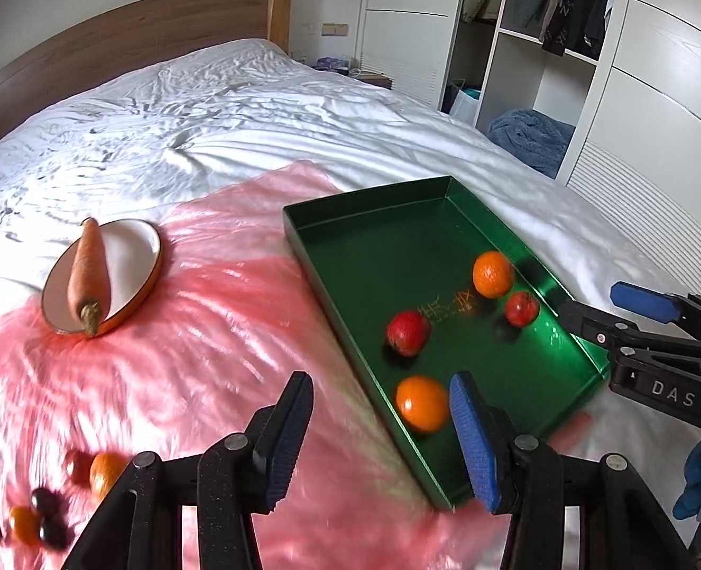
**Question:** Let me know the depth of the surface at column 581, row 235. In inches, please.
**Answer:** 14.6 inches

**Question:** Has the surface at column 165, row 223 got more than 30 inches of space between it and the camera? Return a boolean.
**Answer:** false

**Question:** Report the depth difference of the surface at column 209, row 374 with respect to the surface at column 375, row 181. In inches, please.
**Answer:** -7.7 inches

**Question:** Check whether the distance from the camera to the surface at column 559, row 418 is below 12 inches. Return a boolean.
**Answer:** true

